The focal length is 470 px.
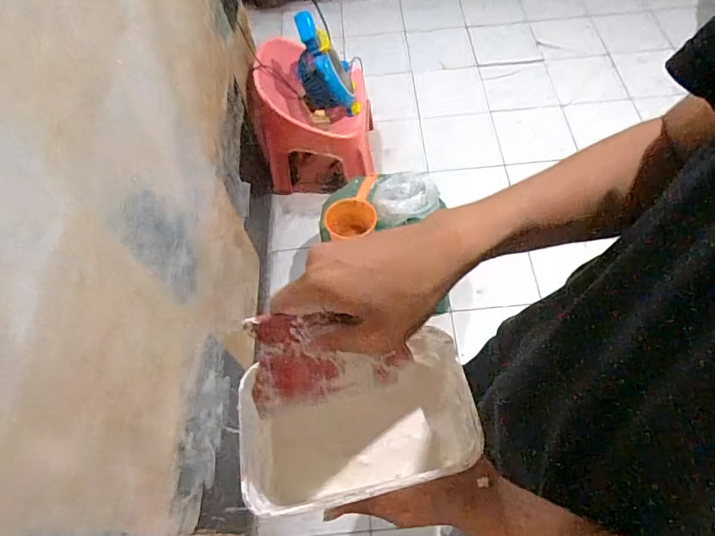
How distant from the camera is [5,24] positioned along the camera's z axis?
1.802 feet

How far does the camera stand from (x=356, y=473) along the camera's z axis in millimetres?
360

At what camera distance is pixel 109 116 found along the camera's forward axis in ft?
2.415

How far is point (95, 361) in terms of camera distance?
654 millimetres

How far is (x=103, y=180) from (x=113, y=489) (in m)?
0.432

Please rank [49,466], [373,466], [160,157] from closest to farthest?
[373,466] < [49,466] < [160,157]

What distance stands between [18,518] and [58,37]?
1.849 ft

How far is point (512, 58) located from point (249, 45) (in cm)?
116.2

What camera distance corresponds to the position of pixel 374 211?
1.248m

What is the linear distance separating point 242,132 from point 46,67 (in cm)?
79.6

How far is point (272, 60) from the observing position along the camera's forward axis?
4.732ft

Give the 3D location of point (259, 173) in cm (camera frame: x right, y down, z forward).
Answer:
(-31.1, -30.2, 152.6)

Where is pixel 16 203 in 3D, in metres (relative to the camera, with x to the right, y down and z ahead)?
(-0.377, -0.071, 0.550)

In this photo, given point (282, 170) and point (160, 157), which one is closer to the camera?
point (160, 157)

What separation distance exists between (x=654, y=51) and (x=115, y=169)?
2.209 m

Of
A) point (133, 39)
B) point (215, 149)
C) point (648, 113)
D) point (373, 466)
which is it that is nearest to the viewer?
point (373, 466)

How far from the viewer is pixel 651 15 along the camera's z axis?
2012 millimetres

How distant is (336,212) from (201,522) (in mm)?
741

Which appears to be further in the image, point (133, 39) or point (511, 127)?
point (511, 127)

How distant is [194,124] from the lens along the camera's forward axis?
1.074 metres

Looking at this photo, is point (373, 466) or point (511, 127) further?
point (511, 127)

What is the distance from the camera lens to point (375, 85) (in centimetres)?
189.2

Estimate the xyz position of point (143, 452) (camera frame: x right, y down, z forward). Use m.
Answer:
(-0.327, 0.285, 0.746)
